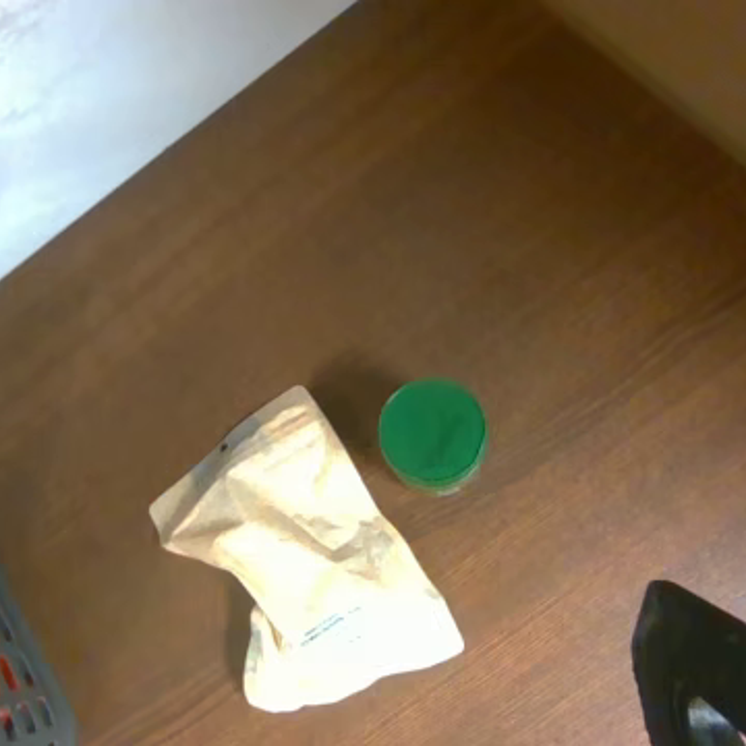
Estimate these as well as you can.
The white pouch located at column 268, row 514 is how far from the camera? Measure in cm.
It's about 46.9 cm away.
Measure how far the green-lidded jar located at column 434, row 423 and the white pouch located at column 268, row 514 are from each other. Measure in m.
My estimate is 0.136 m.
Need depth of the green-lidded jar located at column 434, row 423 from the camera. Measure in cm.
About 41.6 cm from the camera.
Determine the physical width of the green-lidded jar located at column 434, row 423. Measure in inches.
Looks like 2.5 in.
